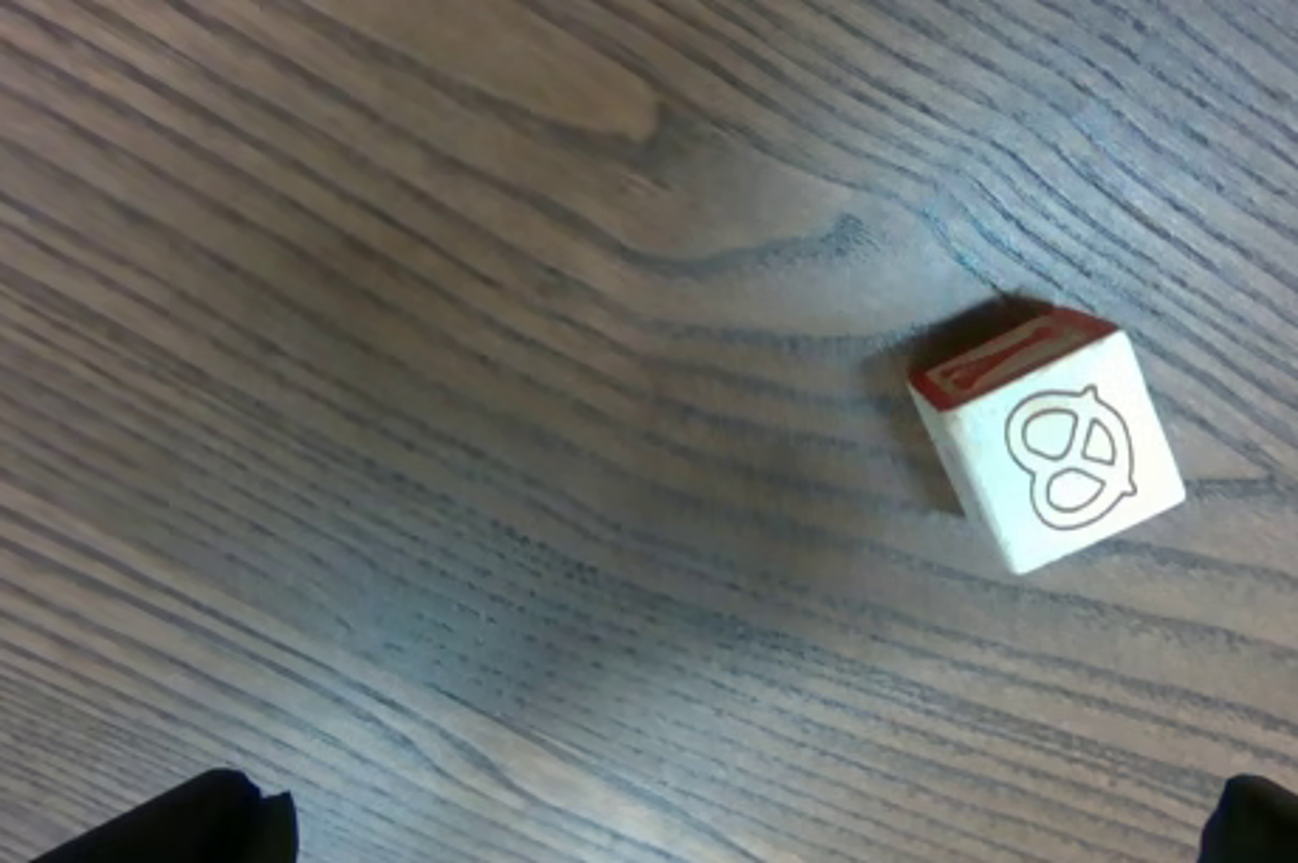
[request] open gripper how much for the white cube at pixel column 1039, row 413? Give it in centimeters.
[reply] Approx. 3.1 cm.
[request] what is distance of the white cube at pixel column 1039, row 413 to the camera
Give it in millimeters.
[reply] Approx. 138 mm.
